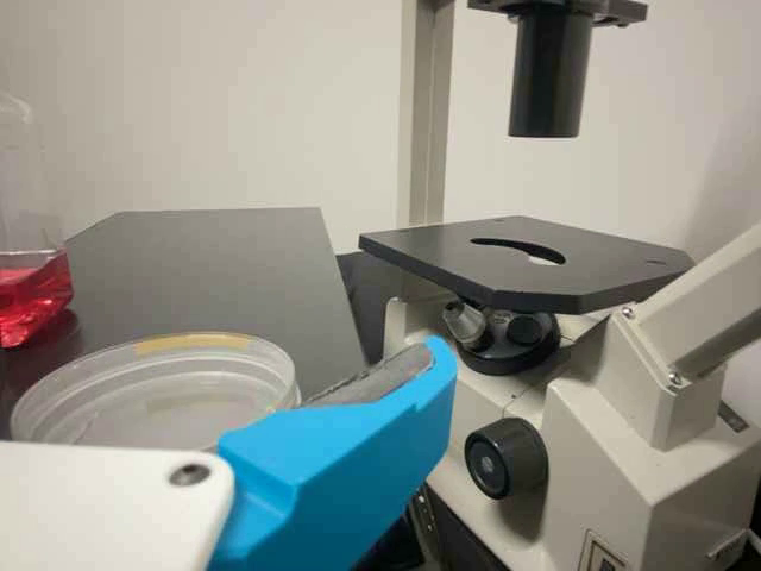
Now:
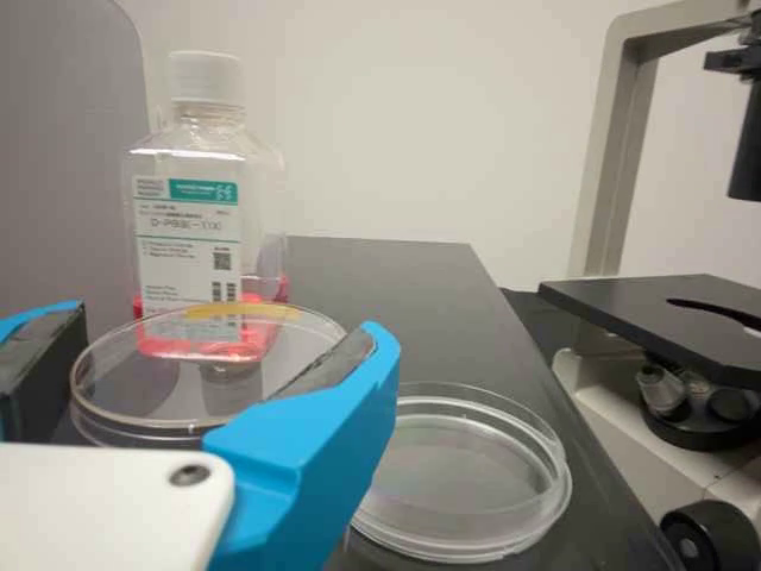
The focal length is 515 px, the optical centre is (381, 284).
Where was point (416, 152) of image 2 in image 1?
[271, 119]
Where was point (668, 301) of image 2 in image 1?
[471, 241]
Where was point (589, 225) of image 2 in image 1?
[408, 177]
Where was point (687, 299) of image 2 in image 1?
[487, 237]
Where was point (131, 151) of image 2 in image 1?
out of view
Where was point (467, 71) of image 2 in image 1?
[314, 33]
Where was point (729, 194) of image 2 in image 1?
[510, 134]
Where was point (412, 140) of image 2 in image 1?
[264, 107]
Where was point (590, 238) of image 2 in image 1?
[410, 189]
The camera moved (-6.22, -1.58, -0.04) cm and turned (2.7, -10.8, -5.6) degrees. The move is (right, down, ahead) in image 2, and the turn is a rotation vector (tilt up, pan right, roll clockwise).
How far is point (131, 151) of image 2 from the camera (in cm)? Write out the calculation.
In image 1: out of view, so can't triangulate
Depth by eye ≈ 27.0 cm
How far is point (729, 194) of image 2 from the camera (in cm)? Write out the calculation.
In image 1: (510, 134)
Lens distortion: small
Without the rotation = (510, 134) rotated by (-2.7, 10.8, 5.6) degrees = (631, 169)
Shift in x = 631 - 729 = -98 px
Pixels from centre = 631 - 381 = 250 px
Depth = (focal length * move right - pixels from centre * move ahead) / shift = (515 * (-6.22) - 250 * (-0.04)) / (-98) = (-3203.3 - (-10)) / (-98) = -3193.3 / (-98) = 32.6 cm
